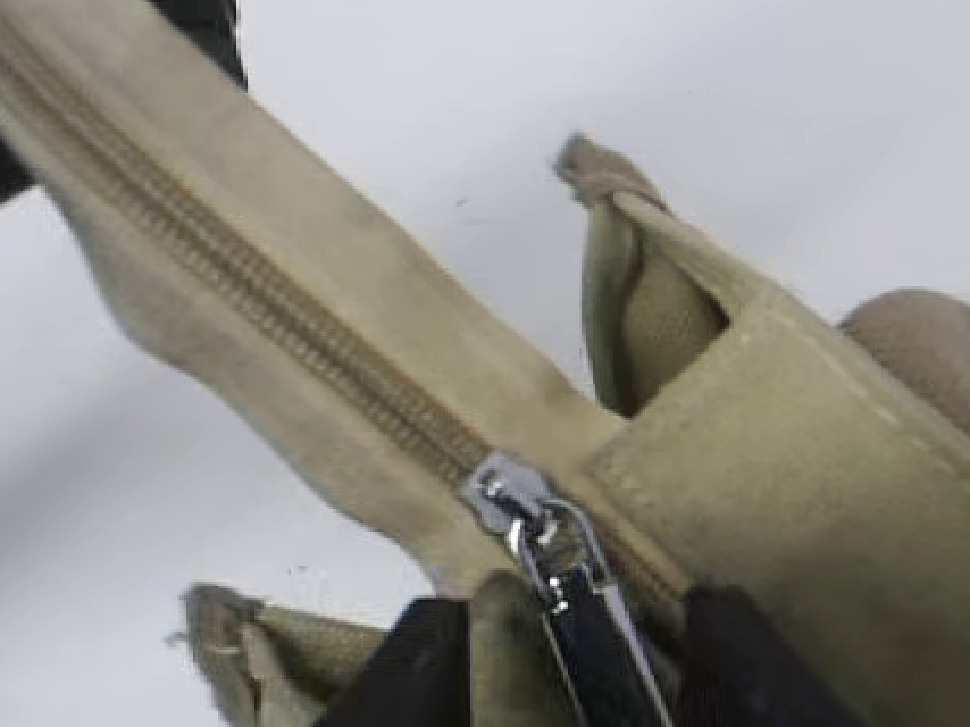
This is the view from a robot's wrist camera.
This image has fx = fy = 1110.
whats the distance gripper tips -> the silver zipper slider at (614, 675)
Roughly 0.2 inches.
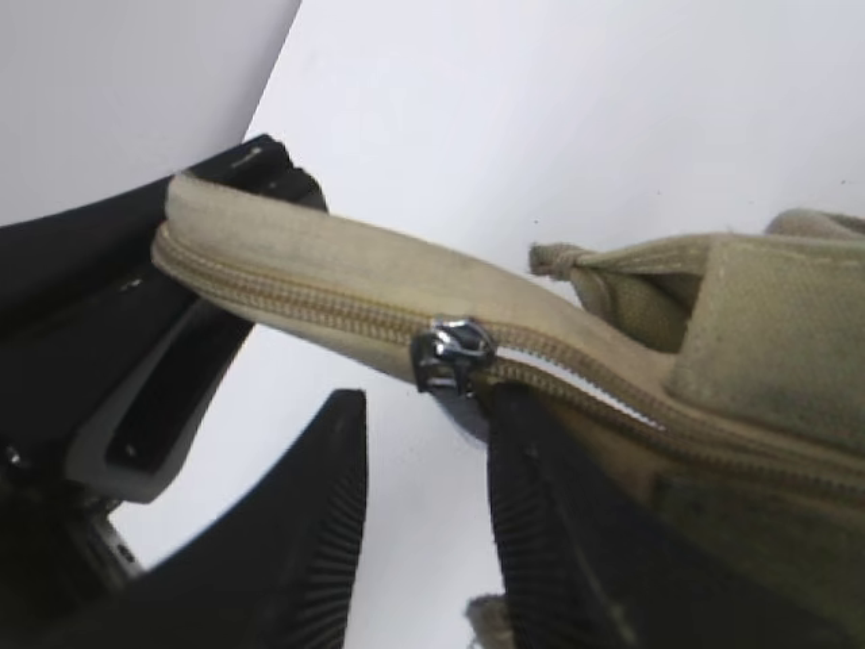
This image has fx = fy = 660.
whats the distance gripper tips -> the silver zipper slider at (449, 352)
Roughly 0.8 inches.
